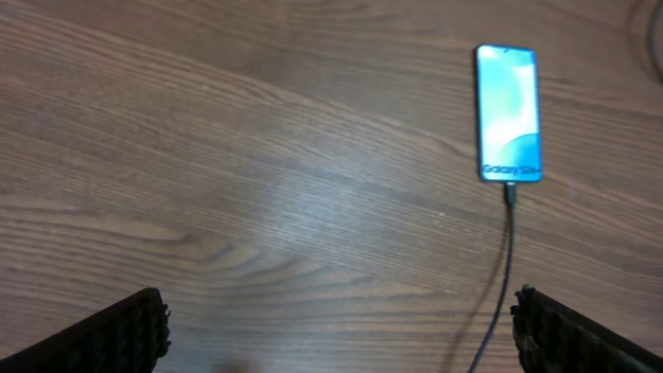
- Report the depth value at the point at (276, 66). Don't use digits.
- thirty-five centimetres
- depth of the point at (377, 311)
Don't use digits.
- thirty-four centimetres
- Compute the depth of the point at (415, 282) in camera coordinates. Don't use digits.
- thirty-five centimetres
